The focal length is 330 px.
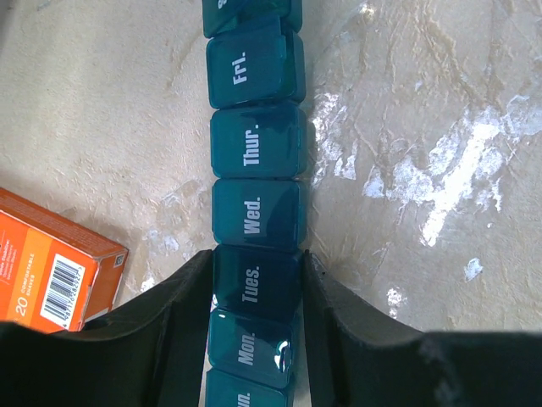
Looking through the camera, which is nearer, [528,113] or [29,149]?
[528,113]

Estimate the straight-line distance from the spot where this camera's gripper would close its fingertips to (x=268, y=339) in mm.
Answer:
33

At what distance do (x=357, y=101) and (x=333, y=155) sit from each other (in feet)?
0.09

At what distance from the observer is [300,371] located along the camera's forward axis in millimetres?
161

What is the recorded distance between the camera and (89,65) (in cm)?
17.5

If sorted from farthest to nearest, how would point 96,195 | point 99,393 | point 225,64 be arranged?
point 96,195
point 225,64
point 99,393

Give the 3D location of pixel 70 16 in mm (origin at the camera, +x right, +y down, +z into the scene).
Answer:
(-111, -102, 175)

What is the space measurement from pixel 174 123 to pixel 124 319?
114 mm

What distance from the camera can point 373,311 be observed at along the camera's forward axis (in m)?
0.09

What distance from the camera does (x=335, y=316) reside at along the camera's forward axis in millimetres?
80

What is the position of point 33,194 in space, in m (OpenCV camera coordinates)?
(-0.143, -0.007, 0.192)

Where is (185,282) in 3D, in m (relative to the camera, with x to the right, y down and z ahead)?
(-0.029, 0.024, 0.105)

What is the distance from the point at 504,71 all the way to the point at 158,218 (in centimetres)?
17.1

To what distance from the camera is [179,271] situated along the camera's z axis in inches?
4.59

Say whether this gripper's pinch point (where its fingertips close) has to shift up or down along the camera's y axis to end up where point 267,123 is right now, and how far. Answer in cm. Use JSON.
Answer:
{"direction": "up", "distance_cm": 5.6}

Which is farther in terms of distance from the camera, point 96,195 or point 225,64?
point 96,195

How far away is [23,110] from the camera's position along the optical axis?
7.41 inches

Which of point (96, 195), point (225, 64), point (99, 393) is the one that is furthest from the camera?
point (96, 195)

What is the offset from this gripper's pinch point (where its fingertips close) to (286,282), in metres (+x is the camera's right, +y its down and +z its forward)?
(0.012, 0.006, -0.016)

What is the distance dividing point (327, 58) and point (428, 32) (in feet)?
0.14

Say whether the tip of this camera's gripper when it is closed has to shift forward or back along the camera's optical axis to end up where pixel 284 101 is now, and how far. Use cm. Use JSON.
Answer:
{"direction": "back", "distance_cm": 2.2}

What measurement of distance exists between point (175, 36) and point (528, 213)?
7.05 inches

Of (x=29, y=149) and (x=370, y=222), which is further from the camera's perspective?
(x=29, y=149)

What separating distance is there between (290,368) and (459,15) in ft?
0.53

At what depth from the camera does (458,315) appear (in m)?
0.14

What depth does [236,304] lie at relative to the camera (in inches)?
5.53

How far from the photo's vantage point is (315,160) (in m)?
0.15
